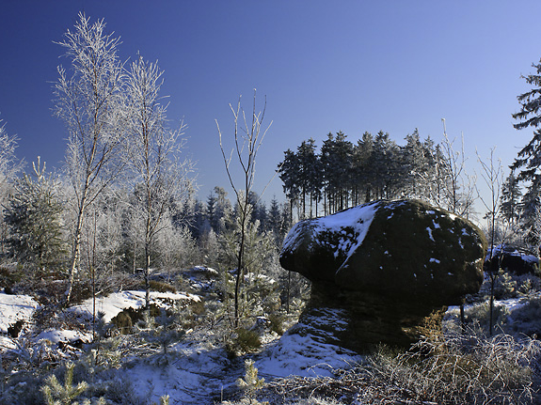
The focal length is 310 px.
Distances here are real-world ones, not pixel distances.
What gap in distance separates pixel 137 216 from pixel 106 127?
978cm

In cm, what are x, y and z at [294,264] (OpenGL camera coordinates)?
(42, -112, -567)

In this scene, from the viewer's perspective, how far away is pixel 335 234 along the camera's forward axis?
5.48m

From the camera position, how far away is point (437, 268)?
4488 millimetres

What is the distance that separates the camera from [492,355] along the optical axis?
3303mm

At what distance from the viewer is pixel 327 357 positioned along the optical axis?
15.0 ft

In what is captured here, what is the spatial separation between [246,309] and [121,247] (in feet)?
72.5

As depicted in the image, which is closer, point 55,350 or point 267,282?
point 55,350

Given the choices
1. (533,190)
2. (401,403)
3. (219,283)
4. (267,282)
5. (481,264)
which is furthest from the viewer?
(533,190)

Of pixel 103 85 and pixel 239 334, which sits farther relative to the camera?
pixel 103 85

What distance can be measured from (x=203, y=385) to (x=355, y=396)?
198cm

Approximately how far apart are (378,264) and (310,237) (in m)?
1.31

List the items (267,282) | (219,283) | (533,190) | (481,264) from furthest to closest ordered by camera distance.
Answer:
(533,190), (267,282), (219,283), (481,264)

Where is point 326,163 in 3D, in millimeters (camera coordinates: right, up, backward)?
(5803, 4036, -33059)

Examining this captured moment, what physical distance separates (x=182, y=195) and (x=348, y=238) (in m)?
6.08

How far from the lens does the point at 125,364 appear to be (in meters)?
4.26

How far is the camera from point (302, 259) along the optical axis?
5.44 meters

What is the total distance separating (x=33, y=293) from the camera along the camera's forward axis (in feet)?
29.9

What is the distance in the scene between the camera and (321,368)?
14.1 ft

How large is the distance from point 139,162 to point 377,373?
8.04m

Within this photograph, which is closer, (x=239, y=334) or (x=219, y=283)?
(x=239, y=334)

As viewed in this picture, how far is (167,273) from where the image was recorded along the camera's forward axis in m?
22.6

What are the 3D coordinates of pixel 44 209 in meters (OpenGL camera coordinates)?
(-10.15, -0.30, -13.85)
